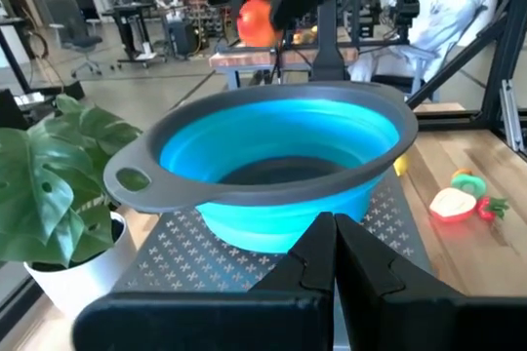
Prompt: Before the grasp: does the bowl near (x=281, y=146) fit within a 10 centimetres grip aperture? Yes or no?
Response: No.

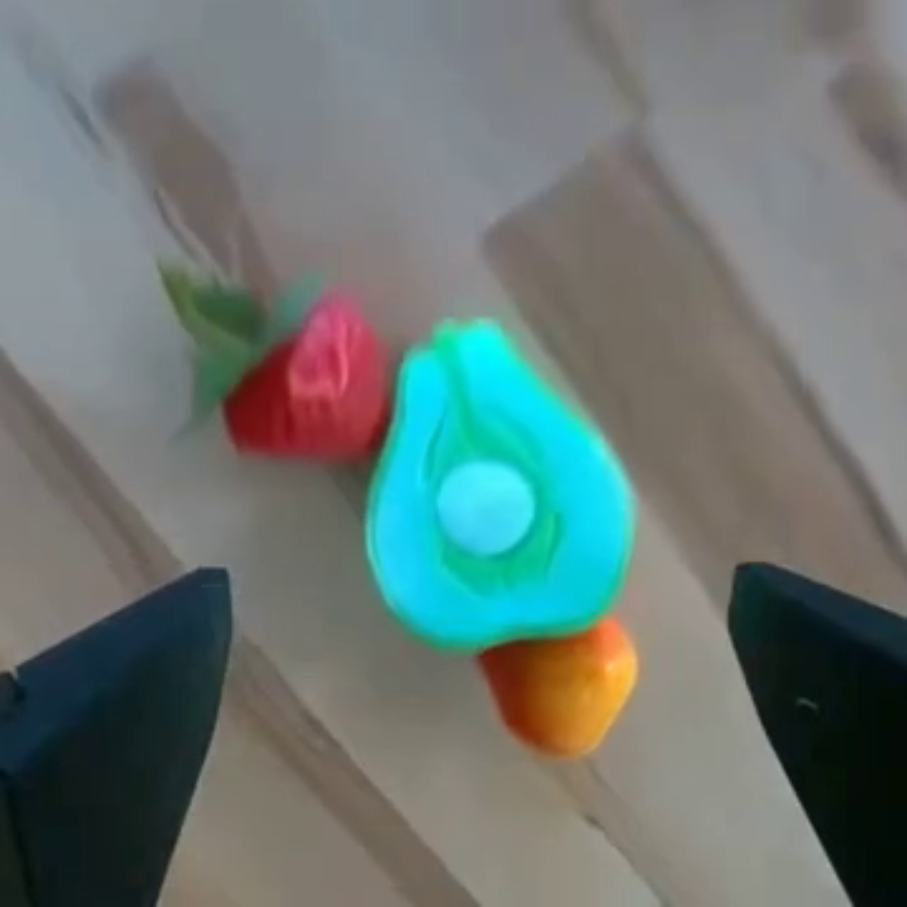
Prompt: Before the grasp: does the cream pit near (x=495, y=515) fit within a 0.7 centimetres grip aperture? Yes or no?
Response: No.

